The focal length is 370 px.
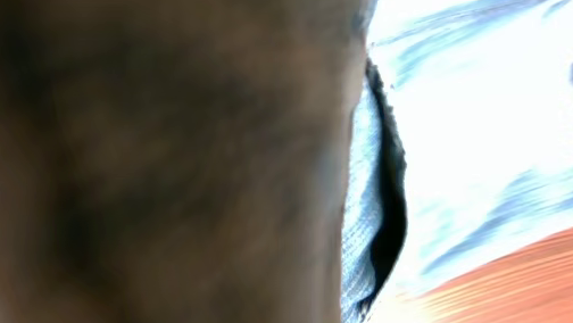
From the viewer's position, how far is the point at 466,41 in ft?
1.003

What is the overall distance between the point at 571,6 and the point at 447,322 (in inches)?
11.14

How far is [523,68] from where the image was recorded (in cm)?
31.3

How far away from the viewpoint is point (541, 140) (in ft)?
1.051

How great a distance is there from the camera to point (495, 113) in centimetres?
31.4

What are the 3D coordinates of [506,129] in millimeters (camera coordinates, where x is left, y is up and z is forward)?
(-183, 27, 317)

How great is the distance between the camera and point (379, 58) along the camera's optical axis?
11.72 inches

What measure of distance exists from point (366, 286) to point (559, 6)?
0.277 m

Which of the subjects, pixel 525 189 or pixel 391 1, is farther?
pixel 525 189

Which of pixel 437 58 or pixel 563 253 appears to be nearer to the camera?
pixel 437 58

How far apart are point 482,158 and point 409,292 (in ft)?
0.429

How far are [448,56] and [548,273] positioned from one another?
215mm

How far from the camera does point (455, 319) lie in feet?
1.085

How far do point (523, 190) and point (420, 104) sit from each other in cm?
12.1

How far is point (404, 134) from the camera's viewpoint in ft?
1.008

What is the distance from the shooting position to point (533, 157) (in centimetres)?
32.1

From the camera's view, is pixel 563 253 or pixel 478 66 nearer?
pixel 478 66

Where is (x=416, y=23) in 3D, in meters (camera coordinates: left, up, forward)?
(-0.102, 0.108, 0.300)

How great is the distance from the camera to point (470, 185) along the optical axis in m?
0.318

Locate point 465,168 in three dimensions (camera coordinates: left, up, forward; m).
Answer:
(-0.150, -0.007, 0.316)

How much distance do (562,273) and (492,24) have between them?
229 mm
